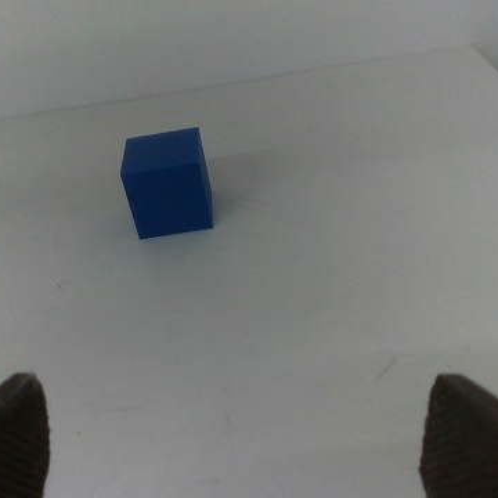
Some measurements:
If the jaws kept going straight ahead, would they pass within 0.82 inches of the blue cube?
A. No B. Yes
A.
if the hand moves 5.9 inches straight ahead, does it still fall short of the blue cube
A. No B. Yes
B.
